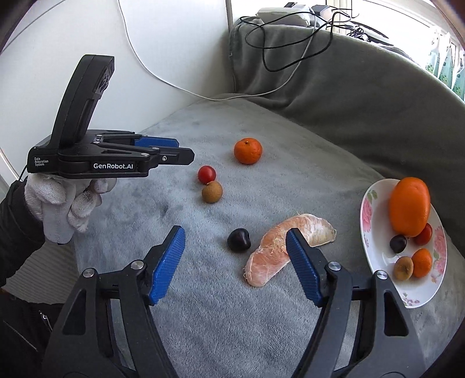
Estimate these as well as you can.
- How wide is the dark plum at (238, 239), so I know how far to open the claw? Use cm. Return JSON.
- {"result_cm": 2.4}
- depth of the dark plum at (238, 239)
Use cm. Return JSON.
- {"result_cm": 17.4}
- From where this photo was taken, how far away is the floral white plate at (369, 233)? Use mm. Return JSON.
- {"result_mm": 151}
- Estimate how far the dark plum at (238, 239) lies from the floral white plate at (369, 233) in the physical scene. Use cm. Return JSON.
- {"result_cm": 14.7}
